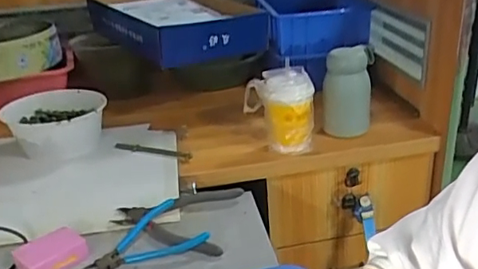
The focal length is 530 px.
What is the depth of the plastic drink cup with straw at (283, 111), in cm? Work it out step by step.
Edges: (286, 57), (286, 153)
Physical size ≈ 15.7 cm
Apparent size = 153 − 57 = 96 px
Distance from the camera = focal length × physical size ÷ apparent size = 530 × 15.7 ÷ 96 = 86.7 cm
